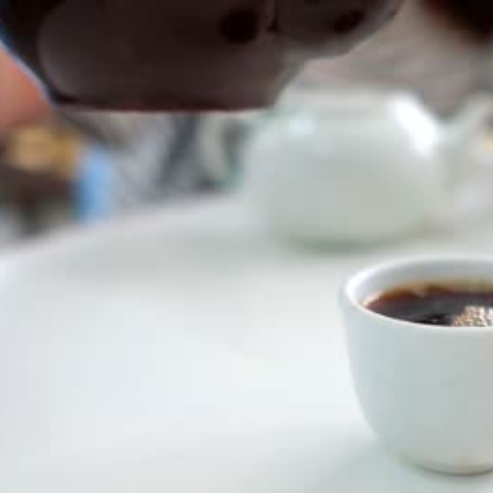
How far off is the cup base at <454, 467> from whoever took this picture (centimetres)? Reply in plain English.
In this image, the depth of the cup base at <454, 467> is roughly 42.8 cm.
how far is the point at <415, 277> from the cup base at <454, 467> in real life
Measure in centimetres. Reply in plain English.
Between the cup base at <454, 467> and the point at <415, 277>, the distance is 7.3 cm.
From where this photo was taken, how far away is the white teapot at <355, 165> (centimetres)? Reply in plain English.
From the viewpoint of this photo, the white teapot at <355, 165> is 67.3 cm away.
